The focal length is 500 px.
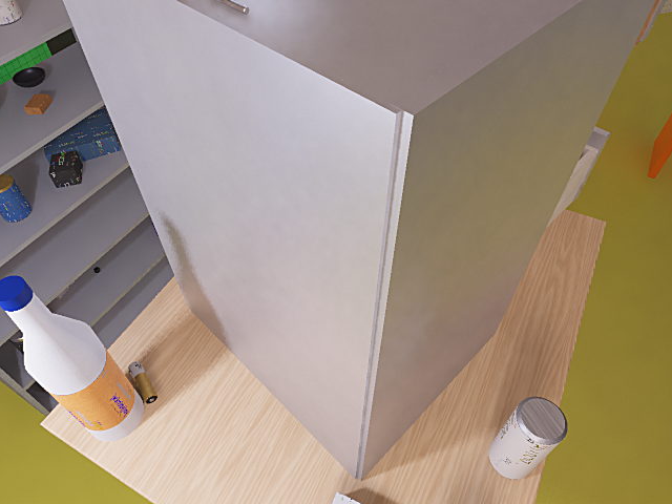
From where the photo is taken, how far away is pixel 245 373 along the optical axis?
721mm

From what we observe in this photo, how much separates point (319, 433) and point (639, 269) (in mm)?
1830

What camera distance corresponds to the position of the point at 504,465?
61.2cm

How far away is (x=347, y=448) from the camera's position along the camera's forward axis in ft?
1.891

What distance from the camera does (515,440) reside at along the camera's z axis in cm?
56.4

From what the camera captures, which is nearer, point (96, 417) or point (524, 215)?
point (524, 215)

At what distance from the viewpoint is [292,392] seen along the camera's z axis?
0.612 m

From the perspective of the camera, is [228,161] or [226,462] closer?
[228,161]

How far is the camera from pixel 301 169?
0.974 feet

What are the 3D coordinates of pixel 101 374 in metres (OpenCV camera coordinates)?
(-0.271, 0.141, 0.558)

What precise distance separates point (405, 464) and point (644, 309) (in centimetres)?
161.5

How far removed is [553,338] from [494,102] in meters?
0.588

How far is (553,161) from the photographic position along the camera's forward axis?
43.8cm

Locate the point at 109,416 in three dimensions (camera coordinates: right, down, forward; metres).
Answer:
(-0.284, 0.206, 0.607)

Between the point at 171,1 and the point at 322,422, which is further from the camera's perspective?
the point at 322,422

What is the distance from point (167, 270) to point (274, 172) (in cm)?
176.7

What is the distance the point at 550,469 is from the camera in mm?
1512
